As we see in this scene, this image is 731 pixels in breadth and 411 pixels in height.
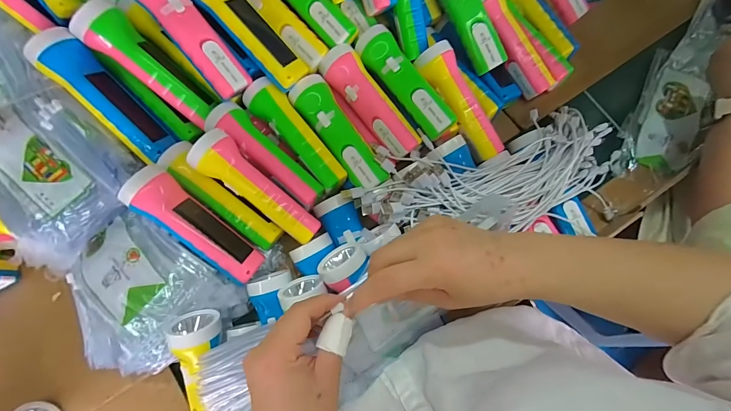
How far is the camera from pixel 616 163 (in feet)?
1.583

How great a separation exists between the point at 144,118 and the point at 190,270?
18.6 centimetres

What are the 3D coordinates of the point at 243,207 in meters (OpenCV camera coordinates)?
(-0.146, 0.002, 0.403)

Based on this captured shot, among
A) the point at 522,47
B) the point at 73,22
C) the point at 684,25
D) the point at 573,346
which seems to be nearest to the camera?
the point at 73,22

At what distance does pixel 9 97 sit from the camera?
1.242 ft

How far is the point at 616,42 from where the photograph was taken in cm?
53.7

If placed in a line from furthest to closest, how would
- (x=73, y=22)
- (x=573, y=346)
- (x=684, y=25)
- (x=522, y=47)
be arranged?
(x=684, y=25) > (x=522, y=47) > (x=573, y=346) > (x=73, y=22)

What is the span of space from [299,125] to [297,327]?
9.85 inches

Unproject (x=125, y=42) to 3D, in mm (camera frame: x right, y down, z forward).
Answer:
(-253, -172, 357)

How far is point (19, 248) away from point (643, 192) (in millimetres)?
788

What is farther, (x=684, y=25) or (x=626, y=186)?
(x=684, y=25)

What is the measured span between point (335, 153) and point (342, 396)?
0.278 m

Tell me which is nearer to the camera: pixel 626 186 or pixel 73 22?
pixel 73 22

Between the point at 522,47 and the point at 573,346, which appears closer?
the point at 573,346

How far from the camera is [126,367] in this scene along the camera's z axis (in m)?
0.387

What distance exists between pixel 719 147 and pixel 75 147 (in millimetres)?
750

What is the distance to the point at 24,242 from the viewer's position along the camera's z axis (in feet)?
1.272

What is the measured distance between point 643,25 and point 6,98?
0.872 m

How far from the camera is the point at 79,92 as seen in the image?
364 millimetres

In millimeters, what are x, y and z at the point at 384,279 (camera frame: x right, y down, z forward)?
(14, 55, 250)

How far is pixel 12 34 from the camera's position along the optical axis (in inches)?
15.10

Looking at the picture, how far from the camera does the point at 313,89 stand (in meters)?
0.416

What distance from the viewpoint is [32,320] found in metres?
0.444
